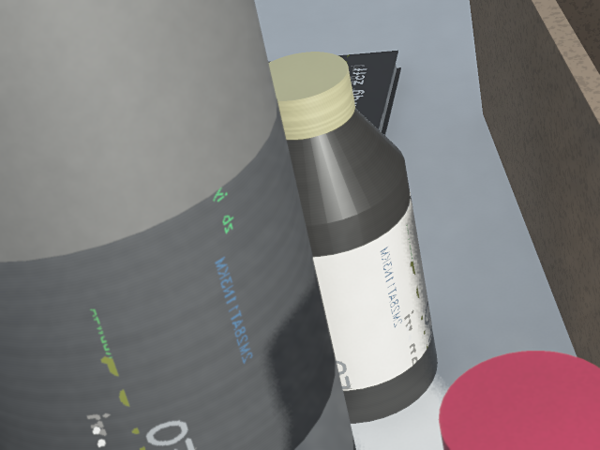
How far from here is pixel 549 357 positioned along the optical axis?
0.675 feet

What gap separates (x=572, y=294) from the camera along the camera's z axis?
391 mm

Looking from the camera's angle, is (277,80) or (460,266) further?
(460,266)

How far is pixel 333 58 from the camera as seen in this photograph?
363 millimetres

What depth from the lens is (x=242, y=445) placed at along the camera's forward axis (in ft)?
0.875

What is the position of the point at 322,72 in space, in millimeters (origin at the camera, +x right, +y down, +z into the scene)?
(7, -45, 356)

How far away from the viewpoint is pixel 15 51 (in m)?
0.206

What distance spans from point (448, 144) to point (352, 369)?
17.5cm

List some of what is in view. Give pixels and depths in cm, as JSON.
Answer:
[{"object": "bottle", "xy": [358, 237], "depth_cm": 36.0}]

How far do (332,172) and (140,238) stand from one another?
13.1 centimetres

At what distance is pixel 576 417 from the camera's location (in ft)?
0.633

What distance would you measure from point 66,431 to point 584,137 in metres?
0.156

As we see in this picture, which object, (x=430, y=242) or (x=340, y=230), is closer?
(x=340, y=230)

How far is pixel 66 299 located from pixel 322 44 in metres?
0.424

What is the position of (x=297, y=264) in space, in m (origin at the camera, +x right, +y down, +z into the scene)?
(-0.001, 0.009, 0.269)

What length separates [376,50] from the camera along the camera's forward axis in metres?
0.623

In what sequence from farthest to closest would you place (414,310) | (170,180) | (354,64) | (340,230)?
(354,64)
(414,310)
(340,230)
(170,180)

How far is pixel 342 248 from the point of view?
36.1 cm
